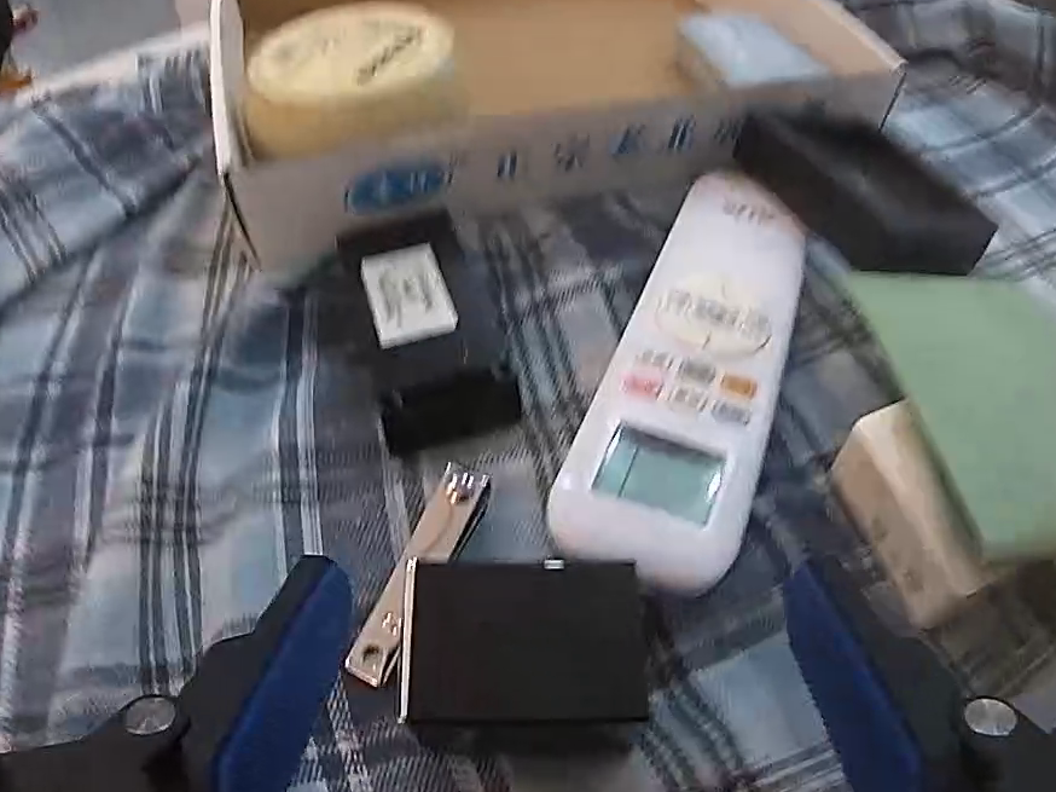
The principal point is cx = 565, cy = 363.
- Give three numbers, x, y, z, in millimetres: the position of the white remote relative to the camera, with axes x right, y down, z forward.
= [27, 4, 168]
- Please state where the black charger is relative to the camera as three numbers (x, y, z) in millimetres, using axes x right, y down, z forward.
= [-34, -8, 176]
